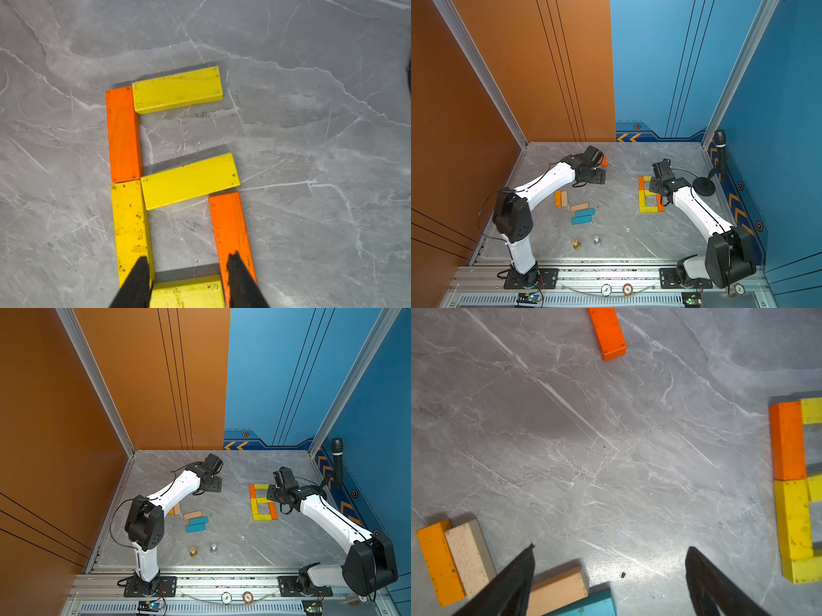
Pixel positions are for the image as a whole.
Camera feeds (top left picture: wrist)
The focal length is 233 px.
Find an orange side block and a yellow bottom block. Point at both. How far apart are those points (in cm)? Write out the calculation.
Orange side block: at (229, 227), depth ≈ 20.6 cm
Yellow bottom block: at (187, 302), depth ≈ 20.0 cm
Gap across the image ≈ 6.9 cm
Depth gap = 20.6 − 20.0 = 0.6 cm
Distance = √(gap across the image² + depth gap²) = √(6.9² + 0.6²) = 6.9 cm
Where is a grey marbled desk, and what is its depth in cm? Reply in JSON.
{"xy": [331, 220], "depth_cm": 21.1}
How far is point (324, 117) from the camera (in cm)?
22.7
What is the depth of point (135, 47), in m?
0.262
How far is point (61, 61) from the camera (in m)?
0.270
